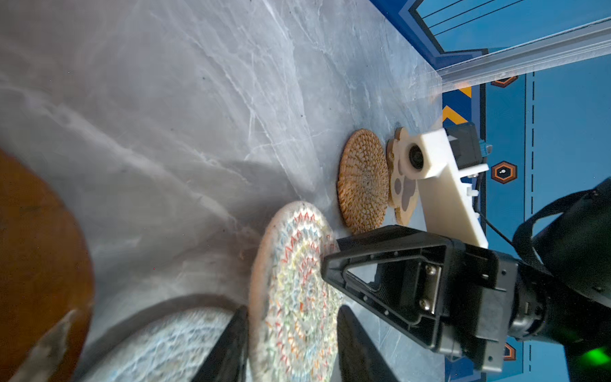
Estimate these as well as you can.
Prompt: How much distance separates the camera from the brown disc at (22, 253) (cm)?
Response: Around 6.3 centimeters

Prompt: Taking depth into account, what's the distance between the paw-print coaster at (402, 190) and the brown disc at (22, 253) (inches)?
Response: Around 13.2 inches

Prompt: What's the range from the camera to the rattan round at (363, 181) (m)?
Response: Around 0.235 meters

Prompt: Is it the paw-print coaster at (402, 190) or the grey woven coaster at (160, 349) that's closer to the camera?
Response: The grey woven coaster

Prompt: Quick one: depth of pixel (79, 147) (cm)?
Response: Around 7.9 centimeters

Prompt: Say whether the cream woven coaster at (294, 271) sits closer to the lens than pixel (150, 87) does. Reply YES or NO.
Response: NO

